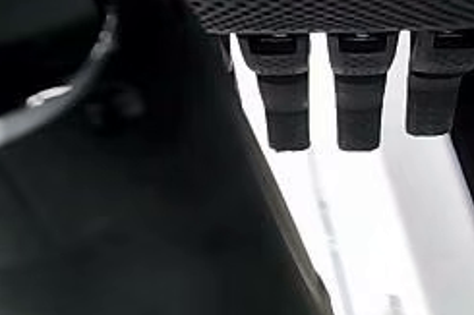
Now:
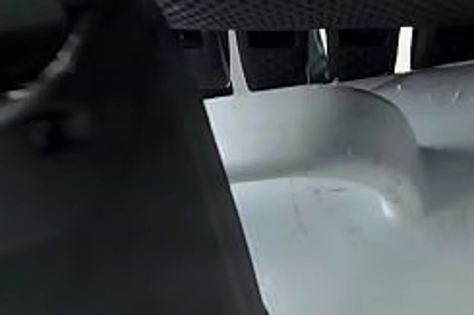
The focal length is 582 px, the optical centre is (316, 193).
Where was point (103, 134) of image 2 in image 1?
on the gripper
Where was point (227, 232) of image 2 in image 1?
on the gripper
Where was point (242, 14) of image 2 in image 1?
on the gripper
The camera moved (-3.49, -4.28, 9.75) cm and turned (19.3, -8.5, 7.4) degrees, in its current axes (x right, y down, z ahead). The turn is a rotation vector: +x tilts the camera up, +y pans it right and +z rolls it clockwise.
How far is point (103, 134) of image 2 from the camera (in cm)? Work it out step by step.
Same point in image 1: it moves with the camera, so can't triangulate
Depth ≈ 4.9 cm
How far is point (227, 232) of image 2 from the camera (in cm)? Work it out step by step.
Same point in image 1: it moves with the camera, so can't triangulate
Depth ≈ 6.1 cm
